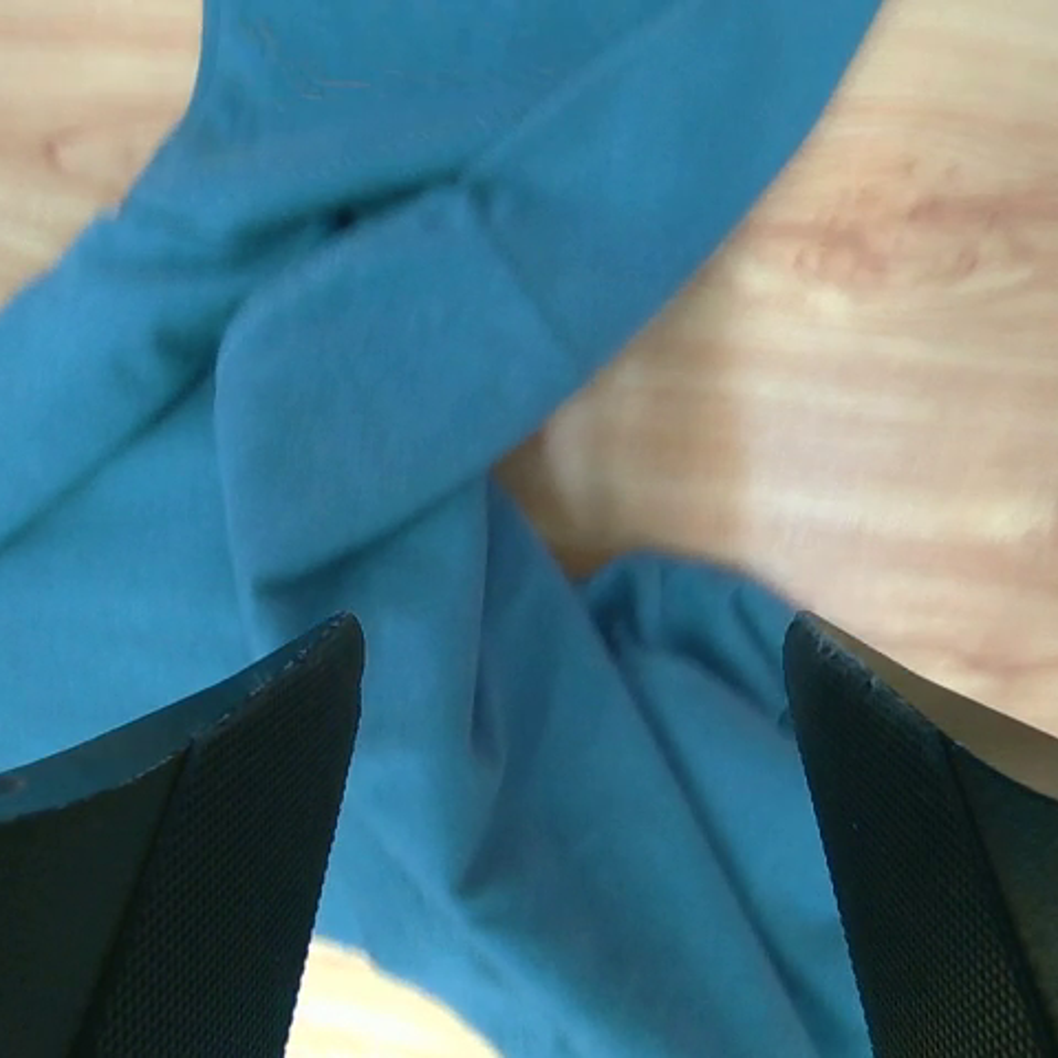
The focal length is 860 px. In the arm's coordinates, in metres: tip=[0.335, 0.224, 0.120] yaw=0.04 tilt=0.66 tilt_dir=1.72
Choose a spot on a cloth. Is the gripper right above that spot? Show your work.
Cloth: at (225, 435)
Going straight down, the gripper lands at: (608, 523)
Error right in the image ≈ -0.082 m
Error up in the image ≈ 0.031 m
Image right, in the arm's axes = (cos(yaw), sin(yaw)) = (cos(0.04), sin(0.04)) = (0.999, 0.040)
Image up, in the arm's axes = (-sin(yaw), cos(yaw)) = (-0.040, 0.999)
Move = error right * image right + error up * image up = -0.082 * (0.999, 0.040) + 0.031 * (-0.040, 0.999) = (-0.083, 0.028) m
Goal = tip + move = (0.335, 0.224) + (-0.083, 0.028) = (0.252, 0.252) m
Distance to move = sqrt((-0.083)^2 + 0.028^2) = 0.088 m
Lined up (within 0.02 m)? 0.088 >= 0.02, so no
